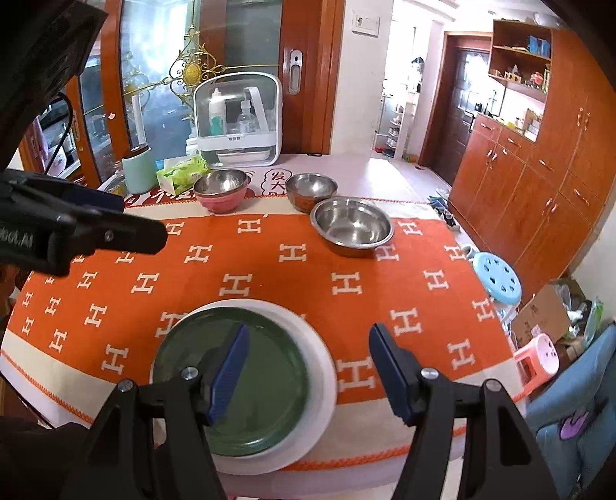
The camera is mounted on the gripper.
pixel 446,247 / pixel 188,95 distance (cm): 89.9
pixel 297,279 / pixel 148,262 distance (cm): 28.4
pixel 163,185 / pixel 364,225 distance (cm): 54.1
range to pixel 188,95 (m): 0.564
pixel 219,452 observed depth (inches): 6.4
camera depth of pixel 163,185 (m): 0.537
